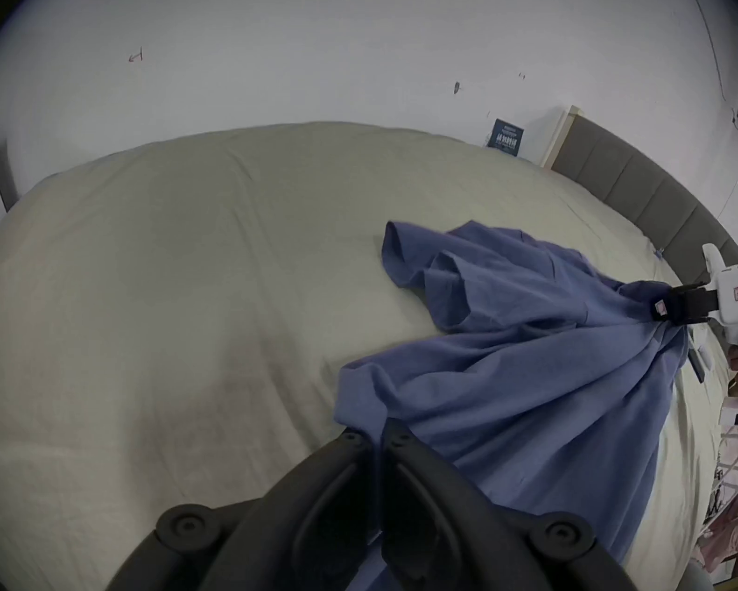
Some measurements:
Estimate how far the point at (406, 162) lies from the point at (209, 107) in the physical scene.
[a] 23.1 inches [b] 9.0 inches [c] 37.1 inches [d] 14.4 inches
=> [a] 23.1 inches
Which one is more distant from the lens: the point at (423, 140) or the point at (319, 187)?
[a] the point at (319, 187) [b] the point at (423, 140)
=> [b] the point at (423, 140)
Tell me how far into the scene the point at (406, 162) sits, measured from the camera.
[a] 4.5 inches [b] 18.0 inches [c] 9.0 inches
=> [b] 18.0 inches
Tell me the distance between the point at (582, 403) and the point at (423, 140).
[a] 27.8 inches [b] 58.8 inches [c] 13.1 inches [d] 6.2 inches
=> [a] 27.8 inches
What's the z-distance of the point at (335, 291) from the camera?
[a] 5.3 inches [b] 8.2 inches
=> [b] 8.2 inches
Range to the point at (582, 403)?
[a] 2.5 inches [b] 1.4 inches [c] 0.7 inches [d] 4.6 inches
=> [d] 4.6 inches
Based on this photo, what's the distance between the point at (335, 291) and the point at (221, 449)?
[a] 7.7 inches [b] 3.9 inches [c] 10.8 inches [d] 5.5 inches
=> [d] 5.5 inches
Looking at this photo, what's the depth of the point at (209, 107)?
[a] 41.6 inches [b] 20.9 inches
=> [b] 20.9 inches
